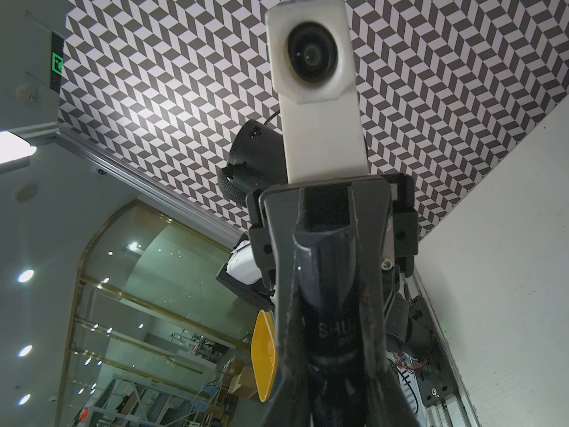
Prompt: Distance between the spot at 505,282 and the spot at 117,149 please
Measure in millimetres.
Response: Estimated: 870mm.

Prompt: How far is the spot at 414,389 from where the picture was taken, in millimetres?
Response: 61mm from the camera.

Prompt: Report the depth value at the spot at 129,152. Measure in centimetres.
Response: Roughly 66.5cm from the viewpoint.

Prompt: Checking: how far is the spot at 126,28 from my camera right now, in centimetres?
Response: About 53.3cm.

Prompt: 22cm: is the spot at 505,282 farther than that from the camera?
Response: Yep

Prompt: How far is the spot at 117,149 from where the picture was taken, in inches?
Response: I'd estimate 26.3in.

